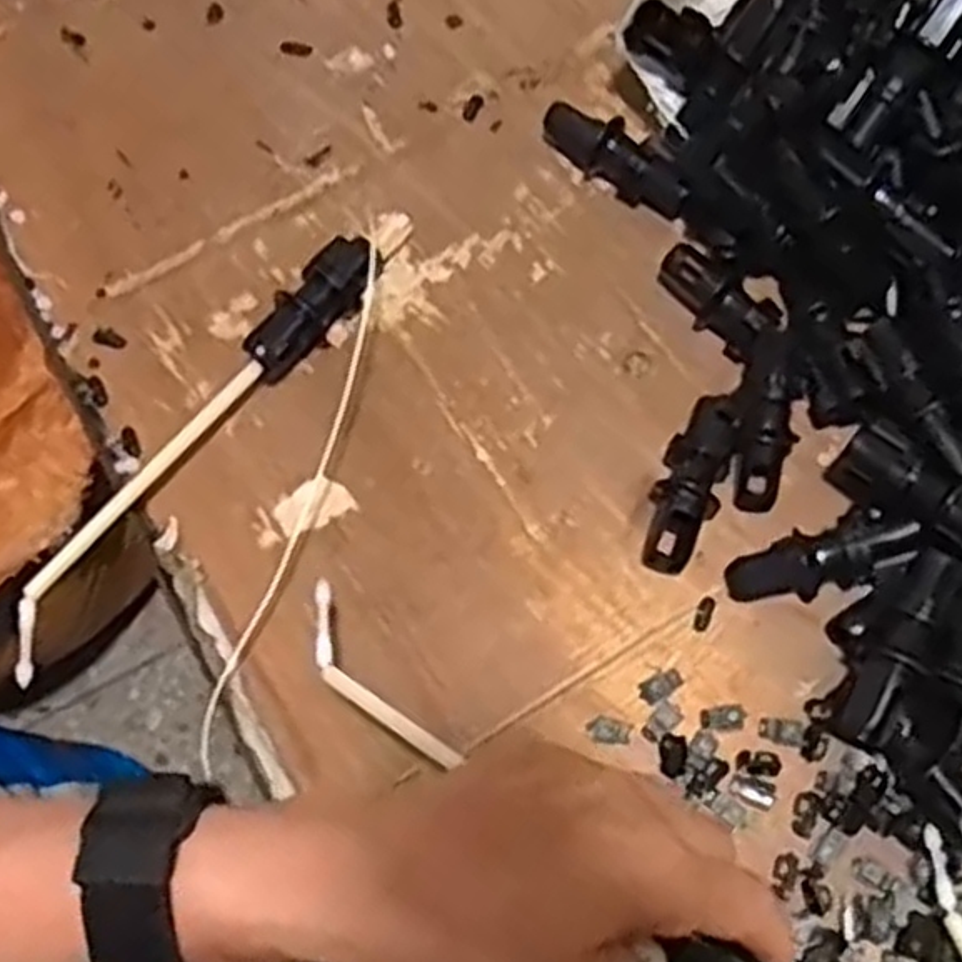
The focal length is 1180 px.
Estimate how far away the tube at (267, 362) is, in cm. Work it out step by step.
Endpoints: (371, 239), (17, 645)
Real size ~ 20.1 cm
Apparent size = sqrt((371 - 17)**2 + (645 - 239)**2) = 539 px
Distance from the camera = focal length * real size / apparent size = 1180 * 20.1 / 539 = 44.0 cm
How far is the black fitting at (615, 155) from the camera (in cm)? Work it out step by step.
Endpoints: (547, 109), (686, 205)
Real size ~ 6.9 cm
Apparent size = sqrt((686 - 547)**2 + (205 - 109)**2) = 169 px
Distance from the camera = focal length * real size / apparent size = 1180 * 6.9 / 169 = 48.2 cm
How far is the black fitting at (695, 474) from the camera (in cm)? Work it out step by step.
Endpoints: (723, 394), (658, 573)
Real size ~ 7.1 cm
Apparent size = sqrt((723 - 658)**2 + (573 - 394)**2) = 190 px
Distance from the camera = focal length * real size / apparent size = 1180 * 7.1 / 190 = 44.1 cm
